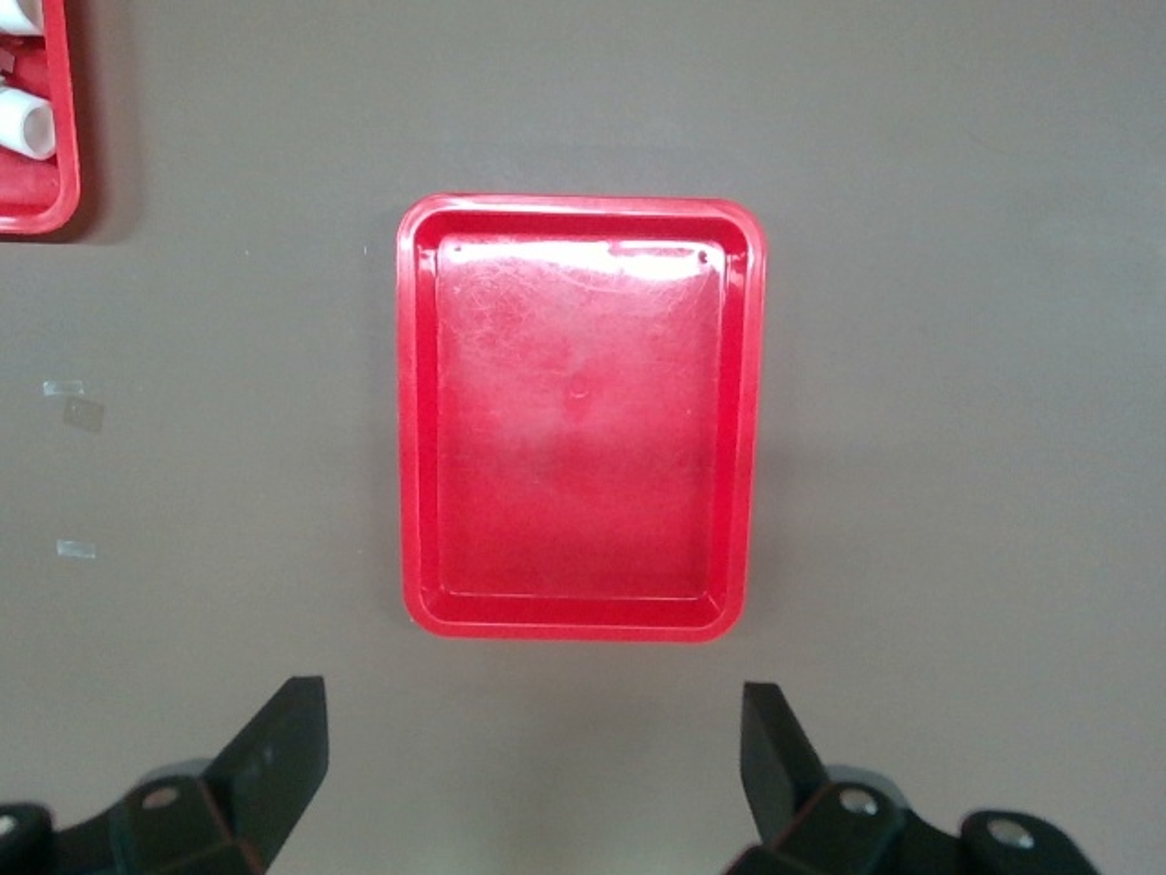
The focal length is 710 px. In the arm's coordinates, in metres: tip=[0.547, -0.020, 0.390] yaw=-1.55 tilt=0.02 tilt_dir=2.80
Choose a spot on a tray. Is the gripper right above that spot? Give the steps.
Tray: at (580, 332)
Where the gripper would land: (573, 447)
Error right in the image ≈ 0.007 m
Error up in the image ≈ 0.090 m
Image right, in the arm's axes = (cos(yaw), sin(yaw)) = (cos(-1.55), sin(-1.55)) = (0.021, -1.000)
Image up, in the arm's axes = (-sin(yaw), cos(yaw)) = (1.000, 0.021)
Move = error right × image right + error up × image up = 0.007 × (0.021, -1.000) + 0.090 × (1.000, 0.021) = (0.090, -0.005) m
Target = tip + move = (0.547, -0.020) + (0.090, -0.005) = (0.637, -0.025) m
Distance to move = √(0.090² + (-0.005)²) = 0.090 m
Lined up (within 0.02 m)? 0.090 ≥ 0.02, so no
